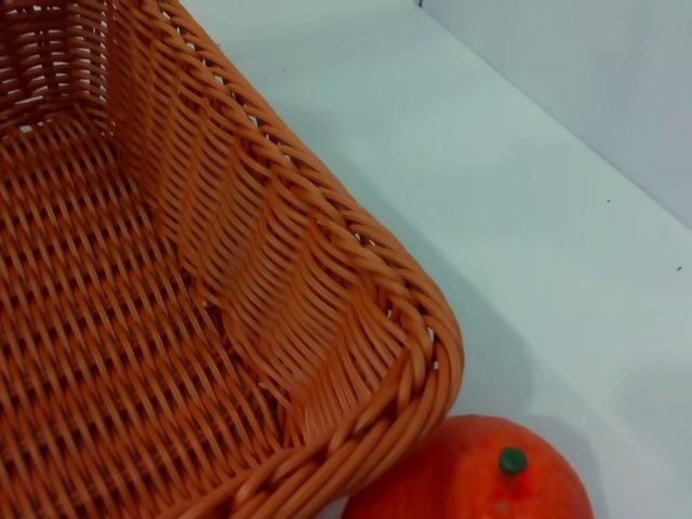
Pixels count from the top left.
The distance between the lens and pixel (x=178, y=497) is 278 millimetres.
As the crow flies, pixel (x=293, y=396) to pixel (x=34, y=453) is 111 millimetres.
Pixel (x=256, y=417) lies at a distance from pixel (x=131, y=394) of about 59 millimetres.
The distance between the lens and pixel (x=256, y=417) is 305 millimetres.
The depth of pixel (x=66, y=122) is 405 millimetres.
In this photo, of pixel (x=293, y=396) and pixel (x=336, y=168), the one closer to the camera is pixel (x=293, y=396).
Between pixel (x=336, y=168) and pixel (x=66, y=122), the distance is 169 millimetres.
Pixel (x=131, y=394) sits 304 millimetres from the camera.
